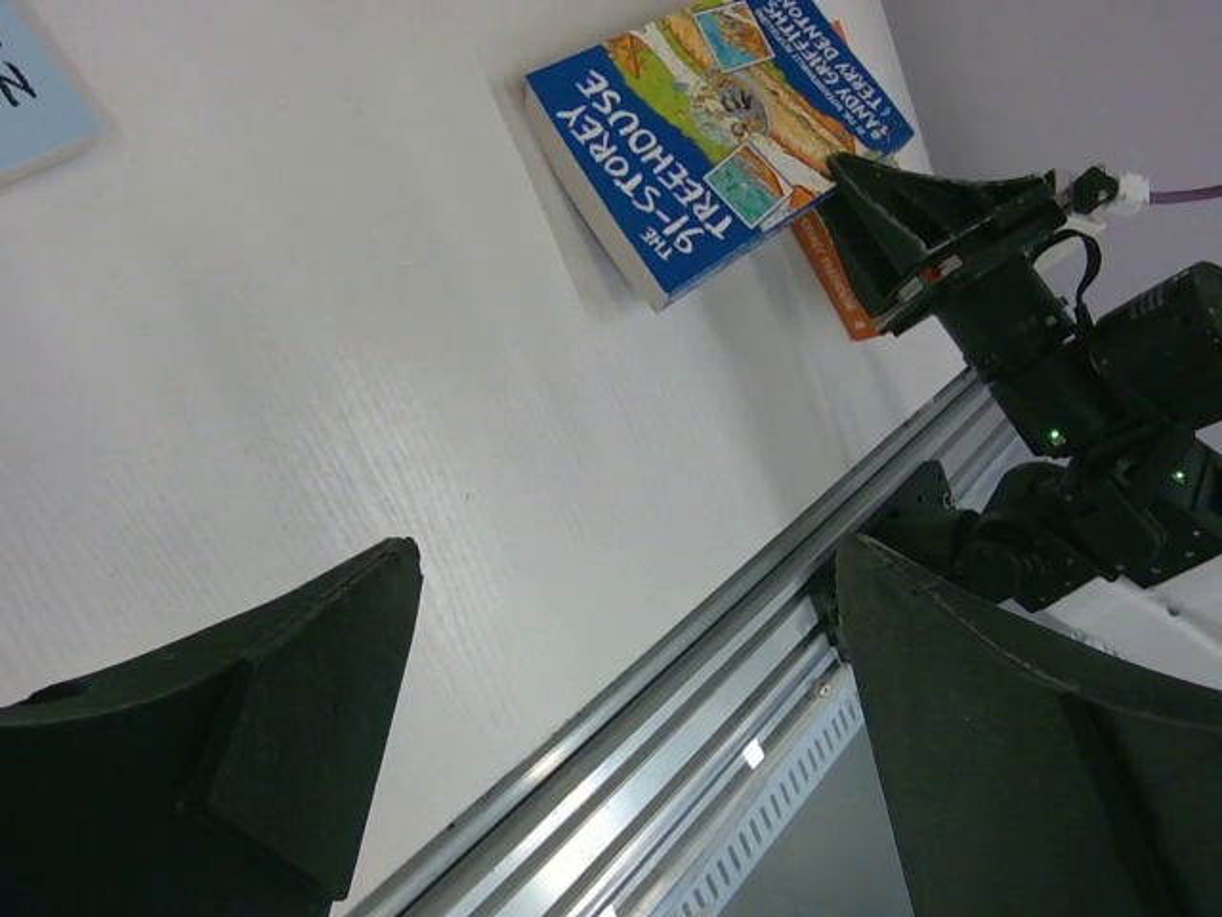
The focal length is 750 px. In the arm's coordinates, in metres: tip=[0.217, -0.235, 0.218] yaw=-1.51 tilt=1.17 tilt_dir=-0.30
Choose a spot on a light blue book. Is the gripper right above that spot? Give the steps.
Light blue book: at (48, 123)
Going straight down, the gripper lands at: (311, 572)
Gap right in the picture ≈ -0.104 m
Gap up in the picture ≈ 0.142 m
Picture right, in the arm's axes = (cos(yaw), sin(yaw)) = (cos(-1.51), sin(-1.51)) = (0.061, -0.998)
Picture up, in the arm's axes = (-sin(yaw), cos(yaw)) = (0.998, 0.061)
Move = gap right · picture right + gap up · picture up = -0.104 · (0.061, -0.998) + 0.142 · (0.998, 0.061) = (0.135, 0.112) m
Target = tip + move = (0.217, -0.235) + (0.135, 0.112) = (0.352, -0.123) m
Distance to move = √(0.135² + 0.112²) = 0.175 m
Lined up (within 0.02 m)? 0.175 ≥ 0.02, so no
